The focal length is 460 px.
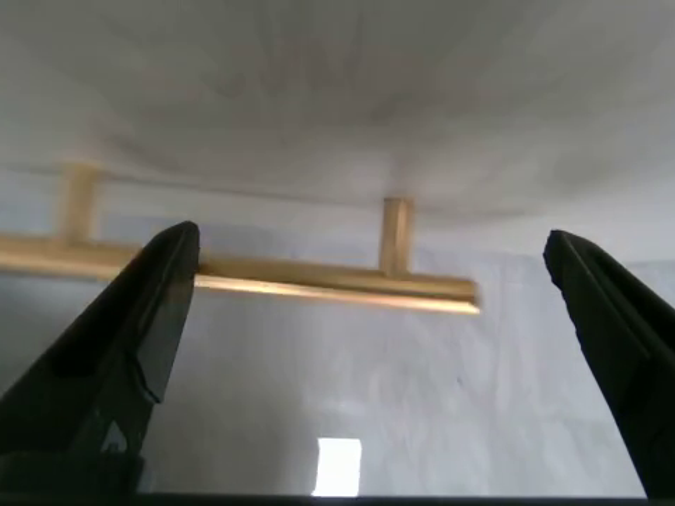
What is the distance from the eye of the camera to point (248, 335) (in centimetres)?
51.9

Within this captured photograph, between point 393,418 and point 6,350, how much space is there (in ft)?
1.406

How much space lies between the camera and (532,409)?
544 millimetres

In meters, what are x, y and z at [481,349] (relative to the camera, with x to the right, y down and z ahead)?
(0.172, 0.115, 0.544)

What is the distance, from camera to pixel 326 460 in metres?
0.522

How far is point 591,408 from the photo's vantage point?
550 millimetres

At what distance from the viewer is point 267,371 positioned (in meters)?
0.520

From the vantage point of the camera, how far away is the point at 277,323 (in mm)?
522

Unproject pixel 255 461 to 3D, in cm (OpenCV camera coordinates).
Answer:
(-9.3, 23.6, 51.8)

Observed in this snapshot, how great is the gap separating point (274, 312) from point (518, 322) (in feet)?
0.954

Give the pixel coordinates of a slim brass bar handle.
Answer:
[232,279]

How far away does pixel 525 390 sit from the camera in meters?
0.545

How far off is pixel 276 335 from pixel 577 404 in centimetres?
37.2

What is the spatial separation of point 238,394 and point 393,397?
17.6 cm

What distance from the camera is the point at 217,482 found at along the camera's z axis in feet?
1.711
